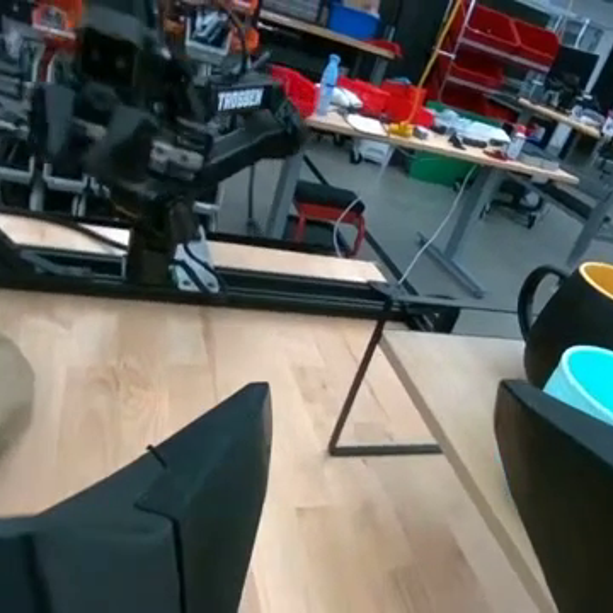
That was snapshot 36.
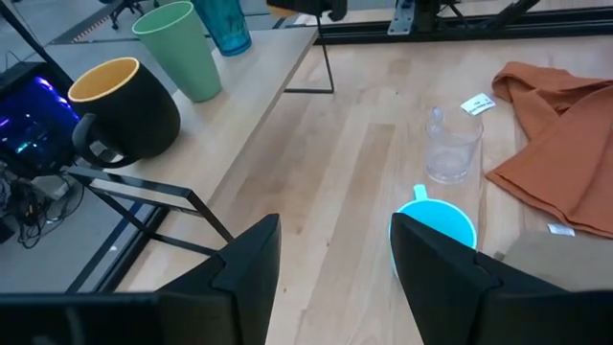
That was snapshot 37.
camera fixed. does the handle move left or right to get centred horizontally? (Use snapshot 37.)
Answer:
right
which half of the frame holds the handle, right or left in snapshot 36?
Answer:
right
